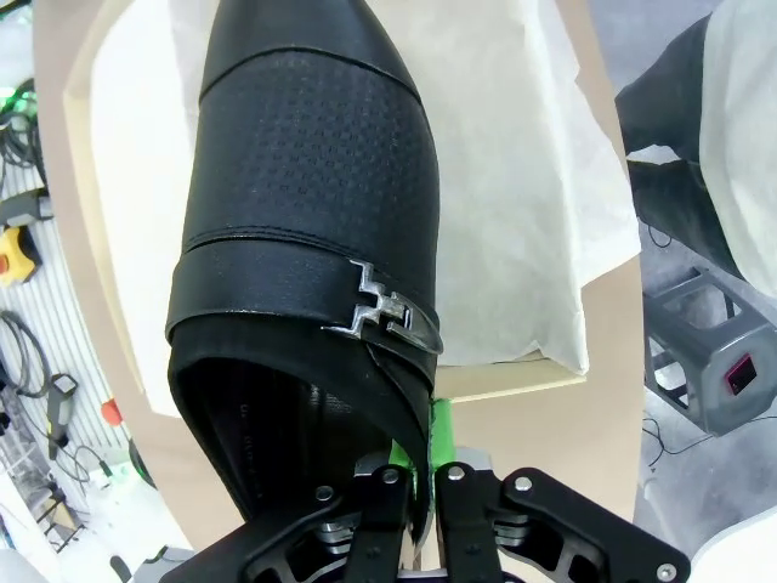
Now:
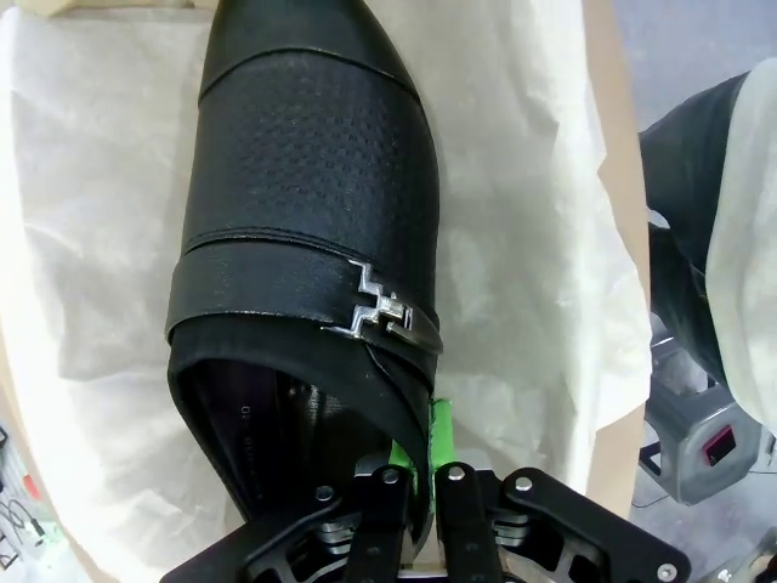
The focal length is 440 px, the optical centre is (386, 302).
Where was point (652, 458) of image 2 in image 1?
[680, 398]
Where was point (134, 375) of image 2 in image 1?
hidden
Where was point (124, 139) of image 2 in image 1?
hidden
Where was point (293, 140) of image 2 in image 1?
moved
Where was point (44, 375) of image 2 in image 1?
hidden
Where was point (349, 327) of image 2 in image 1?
moved
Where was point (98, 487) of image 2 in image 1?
hidden
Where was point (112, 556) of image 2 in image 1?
hidden
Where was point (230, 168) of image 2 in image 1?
moved
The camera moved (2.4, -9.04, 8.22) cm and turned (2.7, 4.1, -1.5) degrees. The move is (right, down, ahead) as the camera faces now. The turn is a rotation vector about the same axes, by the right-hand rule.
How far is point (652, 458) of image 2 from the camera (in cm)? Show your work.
Same point in image 1: (680, 398)
Lens distortion: too large to triangulate
Depth ≈ 104.2 cm
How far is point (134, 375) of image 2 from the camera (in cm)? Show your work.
Same point in image 1: hidden, so can't triangulate
Depth ≈ 17.8 cm
